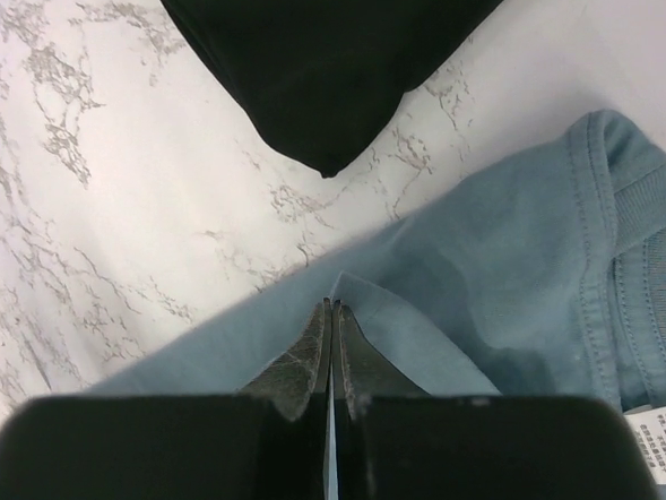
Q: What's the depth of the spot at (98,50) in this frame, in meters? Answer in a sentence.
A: In this image, the depth of the spot at (98,50) is roughly 0.261 meters.
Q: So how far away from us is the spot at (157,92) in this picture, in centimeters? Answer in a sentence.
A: From the lens, the spot at (157,92) is about 24.6 centimeters away.
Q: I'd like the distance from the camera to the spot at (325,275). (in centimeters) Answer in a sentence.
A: Looking through the camera, the spot at (325,275) is about 20.9 centimeters away.
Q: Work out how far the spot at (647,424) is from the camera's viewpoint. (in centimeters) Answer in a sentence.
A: The estimated depth of the spot at (647,424) from the camera is 15.5 centimeters.
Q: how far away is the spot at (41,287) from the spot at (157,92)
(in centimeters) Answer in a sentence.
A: distance from the spot at (157,92) to the spot at (41,287) is roughly 18.8 centimeters
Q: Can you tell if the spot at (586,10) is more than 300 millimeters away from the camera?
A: no
